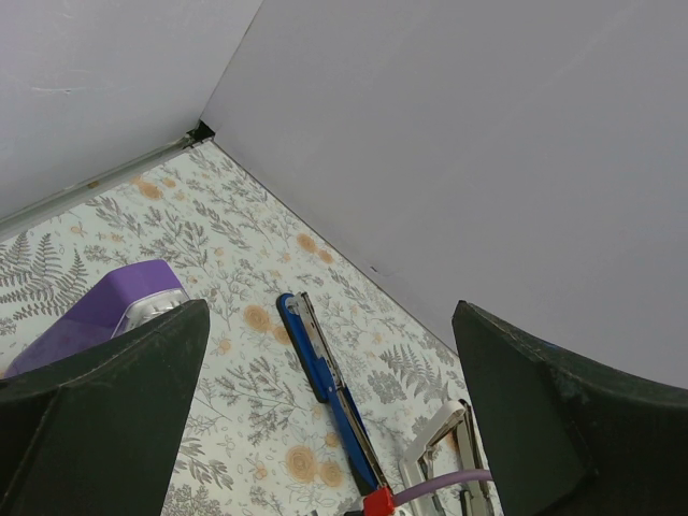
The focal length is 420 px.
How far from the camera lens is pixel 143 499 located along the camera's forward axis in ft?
0.330

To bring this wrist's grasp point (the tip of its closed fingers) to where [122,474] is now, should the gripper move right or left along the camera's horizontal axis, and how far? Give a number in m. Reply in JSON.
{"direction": "left", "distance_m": 0.045}

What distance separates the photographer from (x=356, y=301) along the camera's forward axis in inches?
27.51

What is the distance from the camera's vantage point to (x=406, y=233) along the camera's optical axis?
0.729m

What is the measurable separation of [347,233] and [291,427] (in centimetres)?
37.7

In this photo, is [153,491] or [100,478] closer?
[100,478]

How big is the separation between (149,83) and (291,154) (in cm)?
25.9

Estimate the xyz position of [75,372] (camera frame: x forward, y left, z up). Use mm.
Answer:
(83, 52, -22)

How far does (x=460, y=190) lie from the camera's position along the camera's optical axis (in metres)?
0.667

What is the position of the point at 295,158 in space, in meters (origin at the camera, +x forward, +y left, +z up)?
(0.718, 0.069, 0.176)

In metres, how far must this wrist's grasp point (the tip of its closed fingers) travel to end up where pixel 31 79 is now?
0.365

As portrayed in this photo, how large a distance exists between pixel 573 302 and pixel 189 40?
0.698m

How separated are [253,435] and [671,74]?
2.177ft

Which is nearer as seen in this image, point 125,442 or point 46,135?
point 125,442

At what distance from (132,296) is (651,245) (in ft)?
2.310

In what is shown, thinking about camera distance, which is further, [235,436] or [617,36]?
[617,36]

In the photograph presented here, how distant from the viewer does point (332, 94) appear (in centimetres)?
64.9

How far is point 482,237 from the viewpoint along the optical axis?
0.693 m

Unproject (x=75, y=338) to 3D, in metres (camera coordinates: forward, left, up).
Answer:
(0.252, 0.157, -0.046)

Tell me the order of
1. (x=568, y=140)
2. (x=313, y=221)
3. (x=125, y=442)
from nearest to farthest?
(x=125, y=442) < (x=568, y=140) < (x=313, y=221)

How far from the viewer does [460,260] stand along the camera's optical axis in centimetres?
72.6

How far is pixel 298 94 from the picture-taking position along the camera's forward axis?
0.663 meters

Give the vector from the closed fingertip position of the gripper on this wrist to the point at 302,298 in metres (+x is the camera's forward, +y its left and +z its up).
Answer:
(0.423, 0.043, -0.031)

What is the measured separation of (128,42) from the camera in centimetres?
42.1

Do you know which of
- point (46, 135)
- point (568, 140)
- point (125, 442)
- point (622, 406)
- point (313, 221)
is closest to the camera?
point (622, 406)

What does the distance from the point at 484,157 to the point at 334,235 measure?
284 millimetres

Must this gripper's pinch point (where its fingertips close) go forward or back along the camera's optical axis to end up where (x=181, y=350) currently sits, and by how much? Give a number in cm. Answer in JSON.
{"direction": "back", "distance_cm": 2.5}
